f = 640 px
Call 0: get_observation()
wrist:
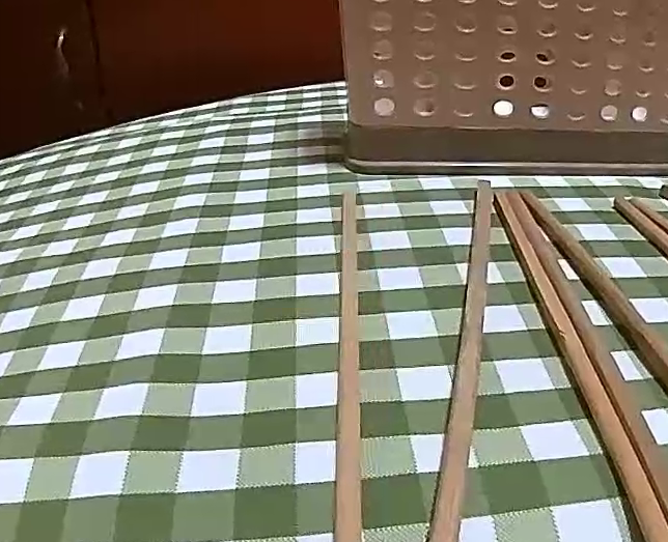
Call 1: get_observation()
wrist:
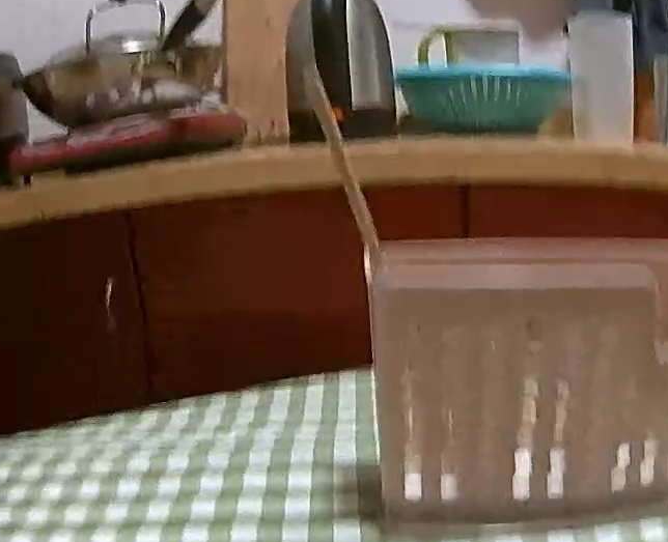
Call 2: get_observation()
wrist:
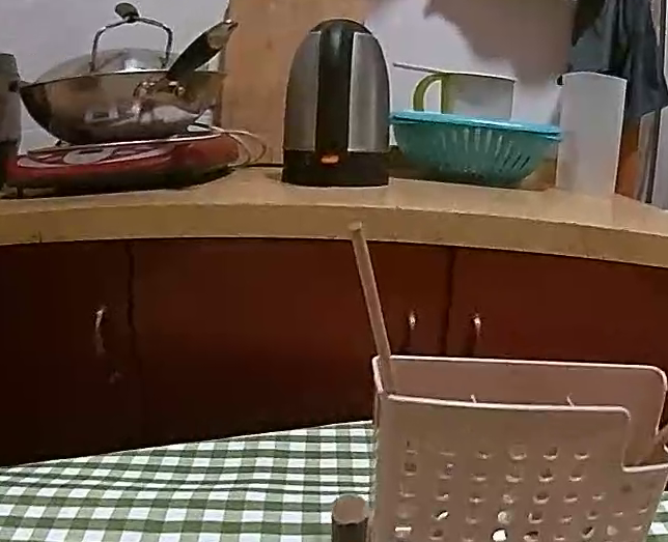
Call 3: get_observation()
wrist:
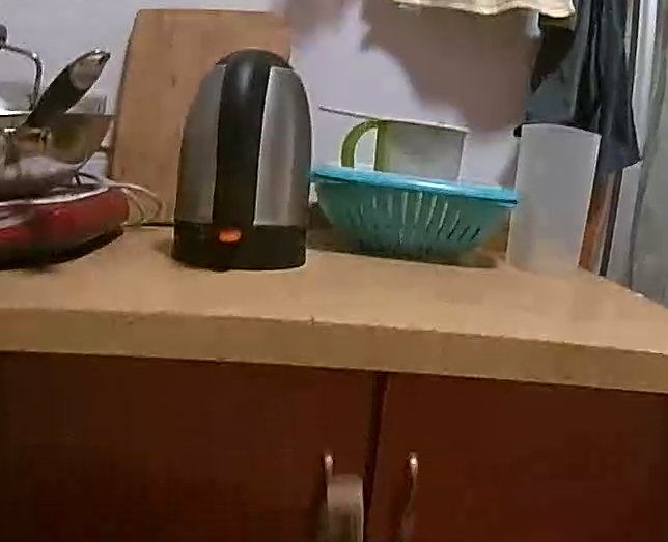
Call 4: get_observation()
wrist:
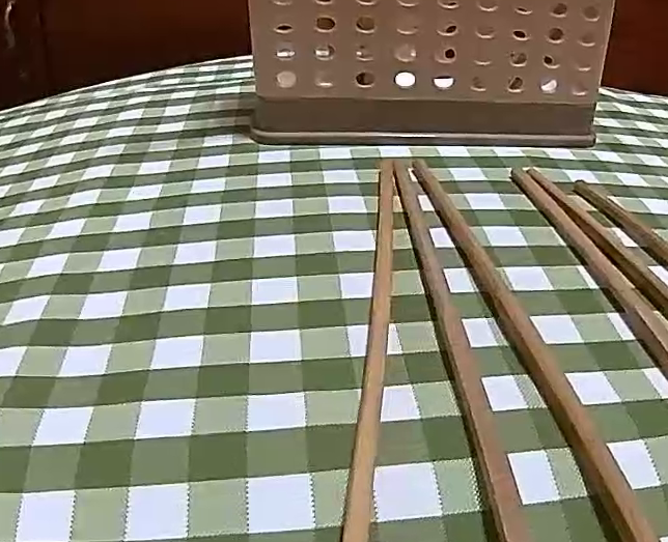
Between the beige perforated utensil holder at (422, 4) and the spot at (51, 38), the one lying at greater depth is the spot at (51, 38).
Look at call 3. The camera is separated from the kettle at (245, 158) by 61.4 cm.
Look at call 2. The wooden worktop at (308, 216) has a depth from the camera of 67.3 cm.
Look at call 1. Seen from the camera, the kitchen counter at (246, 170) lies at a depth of 65.6 cm.
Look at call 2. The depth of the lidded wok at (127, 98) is 83.3 cm.
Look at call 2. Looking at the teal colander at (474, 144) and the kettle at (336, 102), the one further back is the teal colander.
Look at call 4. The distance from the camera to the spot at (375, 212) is 25.3 cm.
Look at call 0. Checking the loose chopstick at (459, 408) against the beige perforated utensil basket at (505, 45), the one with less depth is the loose chopstick.
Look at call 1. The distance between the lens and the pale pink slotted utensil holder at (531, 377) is 28.8 cm.
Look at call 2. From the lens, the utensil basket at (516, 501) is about 32.1 cm away.
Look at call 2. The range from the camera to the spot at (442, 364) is 36.2 cm.
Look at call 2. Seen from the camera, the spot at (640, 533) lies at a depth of 33.8 cm.
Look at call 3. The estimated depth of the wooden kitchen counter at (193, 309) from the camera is 49.1 cm.
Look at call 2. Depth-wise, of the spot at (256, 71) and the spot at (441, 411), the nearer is the spot at (441, 411).
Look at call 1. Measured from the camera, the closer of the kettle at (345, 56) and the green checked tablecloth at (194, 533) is the green checked tablecloth.
